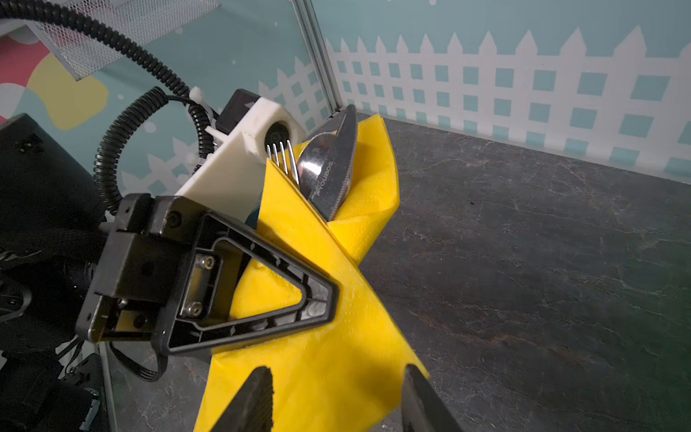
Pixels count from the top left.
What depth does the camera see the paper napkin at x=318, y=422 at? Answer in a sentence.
The paper napkin at x=318, y=422 sits 11.9 cm from the camera.
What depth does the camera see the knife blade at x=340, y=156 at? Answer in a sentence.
The knife blade at x=340, y=156 sits 15.1 cm from the camera.
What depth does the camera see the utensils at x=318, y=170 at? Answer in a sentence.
The utensils at x=318, y=170 sits 15.5 cm from the camera.
